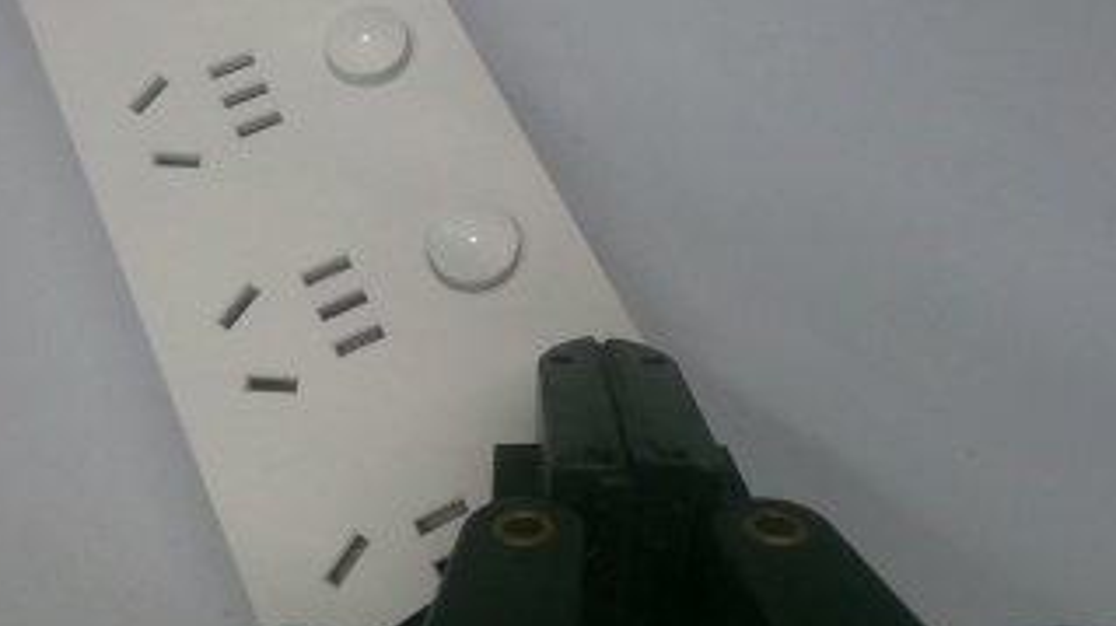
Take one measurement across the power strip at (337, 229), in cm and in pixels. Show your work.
Real size ≈ 6.5 cm
Opposite edges: (139, 306), (534, 154)
Apparent size = √((534 - 139)² + (306 - 154)²) = 423 px
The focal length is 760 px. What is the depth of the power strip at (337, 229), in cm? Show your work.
Distance = focal length · real size / apparent size = 760 · 6.5 / 423 = 11.7 cm
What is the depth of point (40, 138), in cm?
15.5
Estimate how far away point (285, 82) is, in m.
0.124
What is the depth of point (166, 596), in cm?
13.0
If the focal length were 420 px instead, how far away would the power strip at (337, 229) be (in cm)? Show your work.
Distance = focal length · real size / apparent size = 420 · 6.5 / 423 = 6.5 cm
